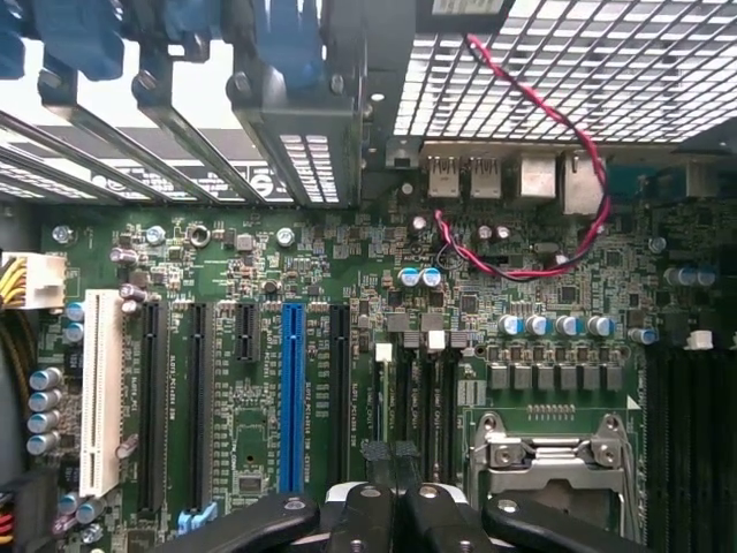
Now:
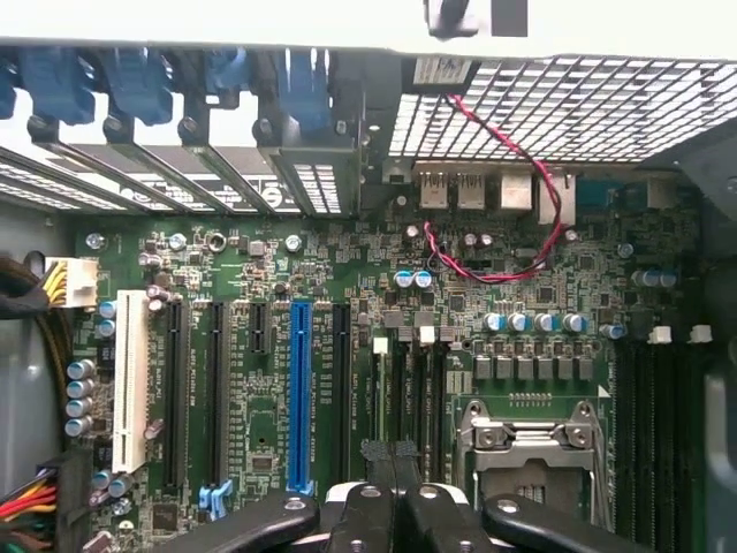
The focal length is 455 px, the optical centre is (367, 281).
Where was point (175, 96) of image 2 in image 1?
[128, 44]
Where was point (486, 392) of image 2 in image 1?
[502, 404]
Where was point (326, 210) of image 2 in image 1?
[322, 198]
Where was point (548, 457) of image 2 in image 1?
[572, 478]
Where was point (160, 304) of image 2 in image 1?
[135, 305]
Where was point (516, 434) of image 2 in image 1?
[536, 452]
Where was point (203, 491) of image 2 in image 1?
[182, 517]
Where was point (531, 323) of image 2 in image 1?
[552, 326]
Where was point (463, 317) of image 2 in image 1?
[476, 320]
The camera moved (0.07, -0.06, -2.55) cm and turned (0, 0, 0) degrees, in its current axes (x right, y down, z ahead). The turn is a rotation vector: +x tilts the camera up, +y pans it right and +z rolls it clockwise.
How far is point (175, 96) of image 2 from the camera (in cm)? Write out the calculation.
Same point in image 1: (128, 44)
Lens distortion: small
Without the rotation = (128, 44) rotated by (0, 0, 0) degrees = (128, 44)
Disparity in y = 44 - 96 = -52 px
Pixels from centre = 44 - 281 = -237 px
Depth = (focal length * move down - pixels from centre * move ahead) / disparity = (455 * (-0.06) - (-237) * (-2.55)) / (-52) = (-27.3 - 604.35) / (-52) = -631.65 / (-52) = 12.1 cm
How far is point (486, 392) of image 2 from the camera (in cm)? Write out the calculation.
Same point in image 1: (502, 404)
Lens distortion: small
Without the rotation = (502, 404) rotated by (0, 0, 0) degrees = (502, 404)
Disparity in x = 502 - 486 = 16 px
Pixels from centre = 502 - 367 = 135 px
Depth = (focal length * move right - pixels from centre * move ahead) / disparity = (455 * 0.07 - 135 * (-2.55)) / 16 = (31.85 - (-344.25)) / 16 = 376.1 / 16 = 23.5 cm
